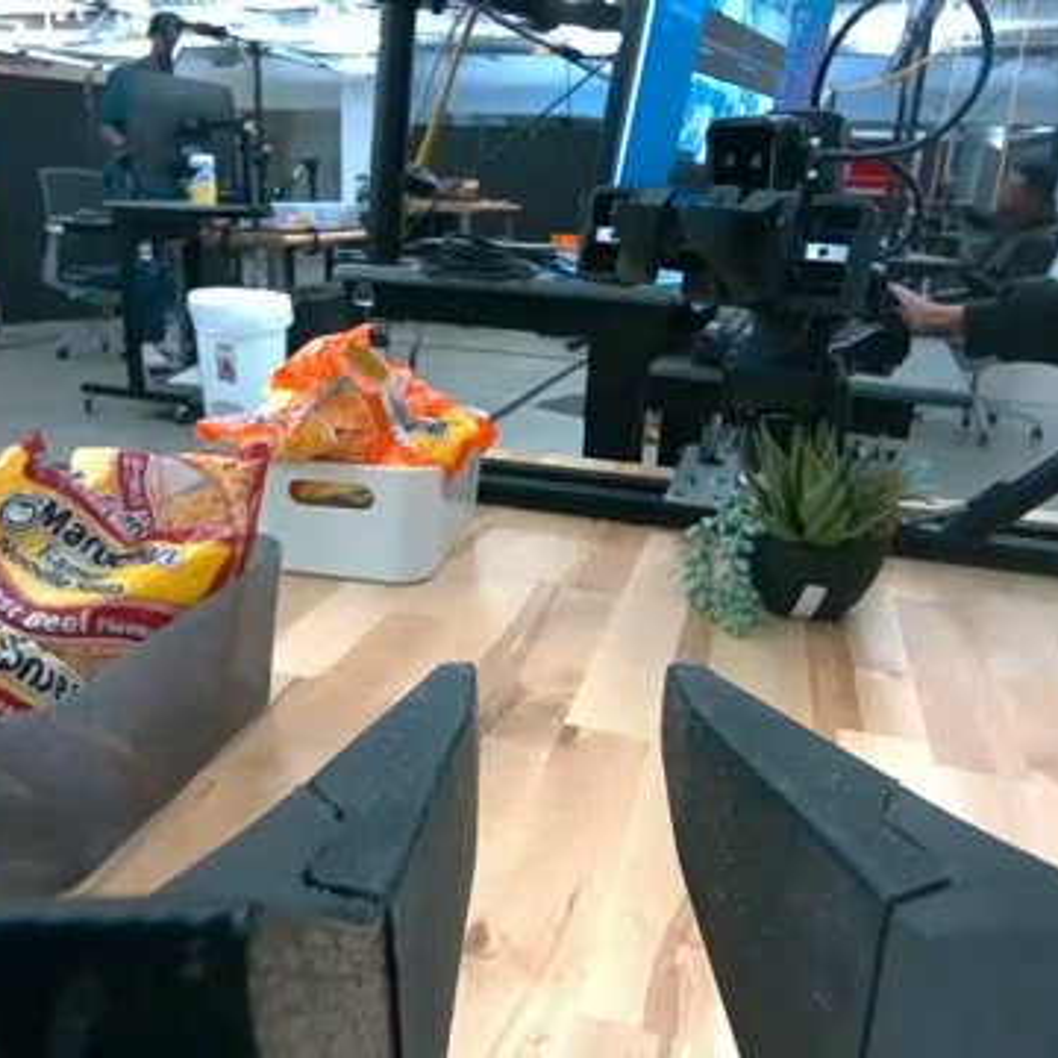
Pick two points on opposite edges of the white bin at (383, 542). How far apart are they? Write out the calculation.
Actual size ~ 7.5 cm
Edges: (370, 468), (374, 580)
Size in pixels = sqrt((374 - 370)**2 + (580 - 468)**2) = 112 px
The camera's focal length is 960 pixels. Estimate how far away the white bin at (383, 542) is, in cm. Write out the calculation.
Depth = focal length * actual size / size in pixels = 960 * 7.5 / 112 = 64.3 cm
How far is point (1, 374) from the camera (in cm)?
496.0
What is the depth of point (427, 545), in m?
0.629
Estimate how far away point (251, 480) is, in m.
0.474
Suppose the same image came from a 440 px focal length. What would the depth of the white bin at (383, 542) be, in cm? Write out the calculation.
Depth = focal length * actual size / size in pixels = 440 * 7.5 / 112 = 29.5 cm
